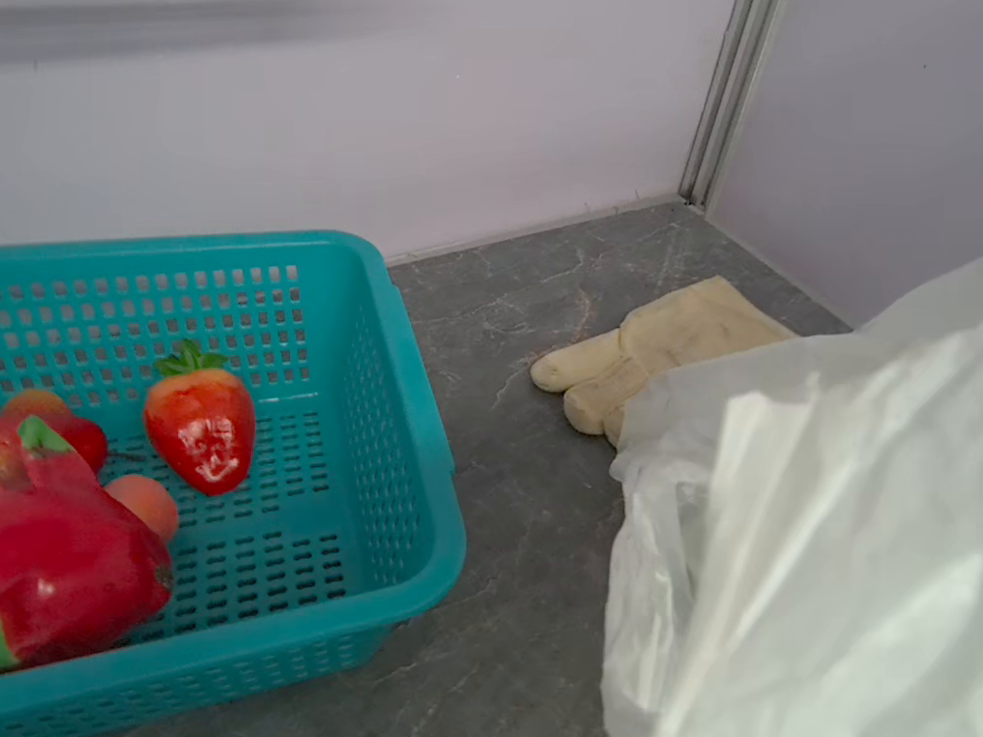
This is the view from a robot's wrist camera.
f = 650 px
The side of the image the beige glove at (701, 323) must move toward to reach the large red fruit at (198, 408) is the left.
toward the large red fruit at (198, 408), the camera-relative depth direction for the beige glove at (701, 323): closer
